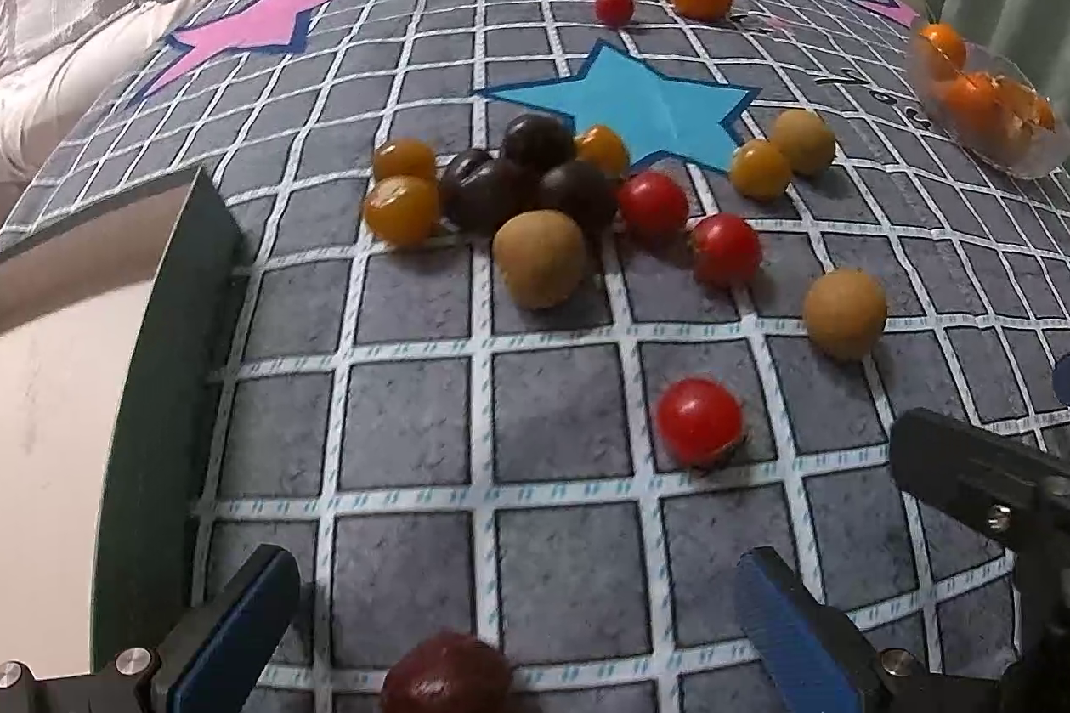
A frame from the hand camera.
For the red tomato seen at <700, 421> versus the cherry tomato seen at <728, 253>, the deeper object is the cherry tomato.
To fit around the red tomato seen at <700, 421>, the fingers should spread 0.8 inches.
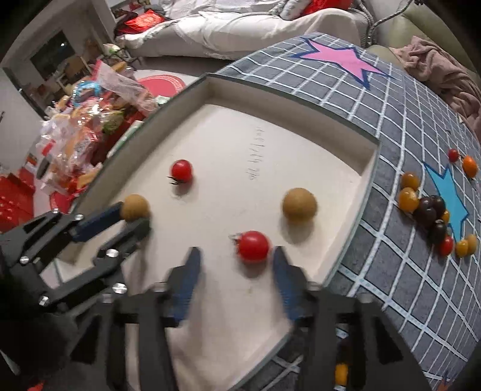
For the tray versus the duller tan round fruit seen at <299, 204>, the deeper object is the tray.
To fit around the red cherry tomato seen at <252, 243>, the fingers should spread 0.8 inches.
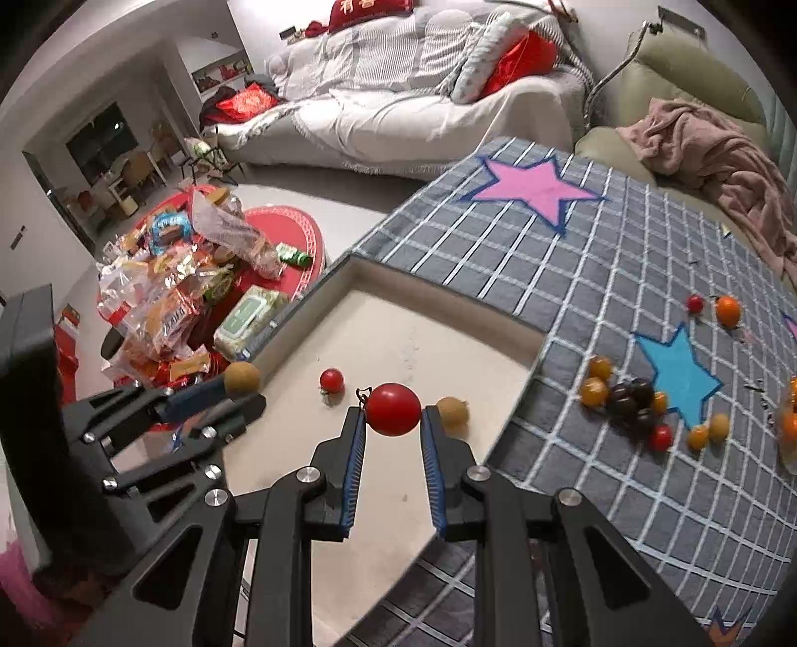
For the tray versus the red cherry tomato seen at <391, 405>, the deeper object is the tray.
